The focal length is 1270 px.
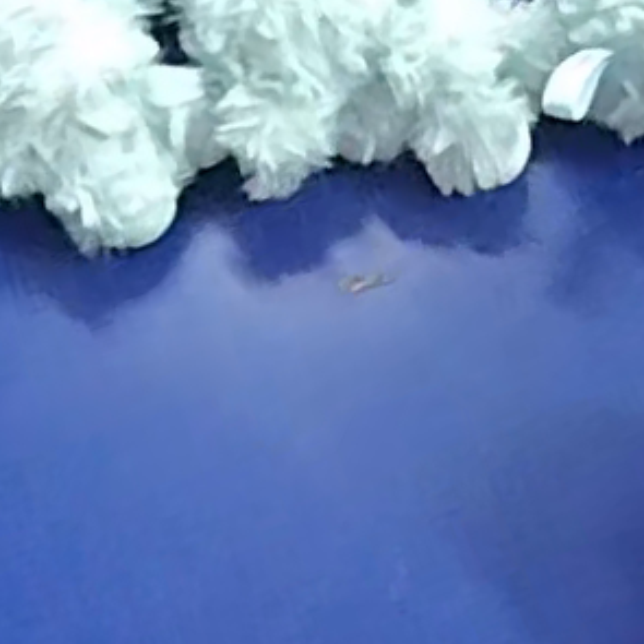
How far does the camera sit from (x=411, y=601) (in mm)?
362

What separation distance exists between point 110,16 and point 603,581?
0.746 feet

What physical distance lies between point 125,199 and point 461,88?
0.112 m

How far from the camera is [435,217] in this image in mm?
415

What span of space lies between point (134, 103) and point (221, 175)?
38 millimetres

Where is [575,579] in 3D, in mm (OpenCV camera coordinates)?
(71, 72, 361)

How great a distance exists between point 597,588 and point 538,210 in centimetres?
12.3

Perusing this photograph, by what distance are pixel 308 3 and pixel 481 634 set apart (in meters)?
0.192

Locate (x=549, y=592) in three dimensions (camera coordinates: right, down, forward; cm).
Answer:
(6.4, 7.6, 36.0)

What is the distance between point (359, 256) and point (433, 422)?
6.2 cm

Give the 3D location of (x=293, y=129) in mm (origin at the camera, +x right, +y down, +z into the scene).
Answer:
(-9, -60, 391)

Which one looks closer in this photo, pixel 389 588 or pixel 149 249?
pixel 389 588

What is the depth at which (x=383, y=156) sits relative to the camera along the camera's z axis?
16.34 inches

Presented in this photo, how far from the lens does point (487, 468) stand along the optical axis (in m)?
0.380

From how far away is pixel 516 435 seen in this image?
38.2 cm

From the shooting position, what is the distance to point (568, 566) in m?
0.363

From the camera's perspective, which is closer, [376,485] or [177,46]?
[376,485]

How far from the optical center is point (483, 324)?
399 millimetres

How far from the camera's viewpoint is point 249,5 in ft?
1.262

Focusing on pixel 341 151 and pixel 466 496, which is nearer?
pixel 466 496

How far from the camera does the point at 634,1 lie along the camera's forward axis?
0.386 m
